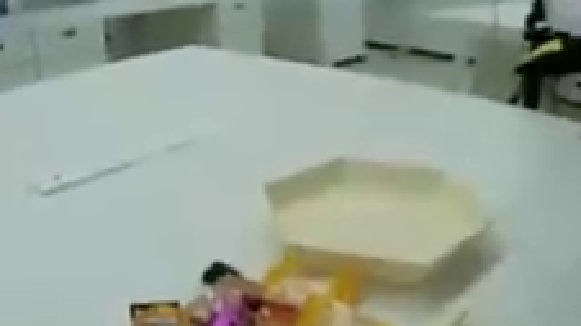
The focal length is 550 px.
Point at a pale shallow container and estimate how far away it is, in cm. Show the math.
Location: (381, 219)
Opposite edges: (271, 211), (481, 232)
Size in pixels = sqrt((481 - 271)**2 + (232 - 211)**2) = 211 px
Real size ~ 20.5 cm
Depth = focal length * real size / size in pixels = 550 * 20.5 / 211 = 53.4 cm
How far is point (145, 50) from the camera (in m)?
3.681
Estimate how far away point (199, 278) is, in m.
0.447
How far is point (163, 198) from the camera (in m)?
0.592
